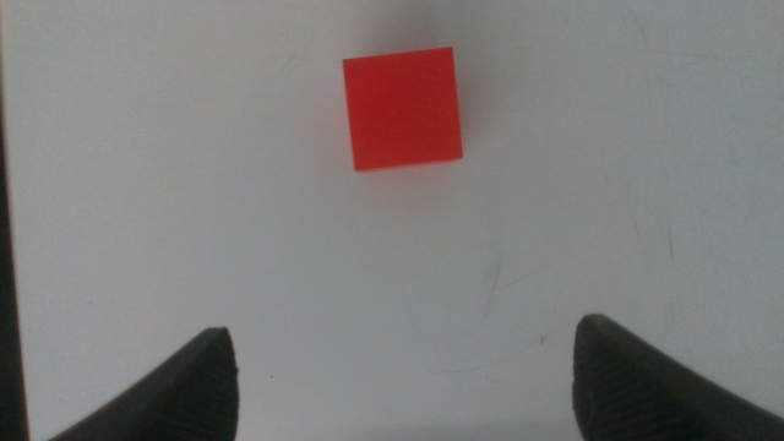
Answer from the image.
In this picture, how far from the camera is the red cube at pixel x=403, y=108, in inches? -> Maybe 9.5 inches.
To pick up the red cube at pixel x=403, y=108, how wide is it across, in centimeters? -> Probably around 4.8 centimeters.
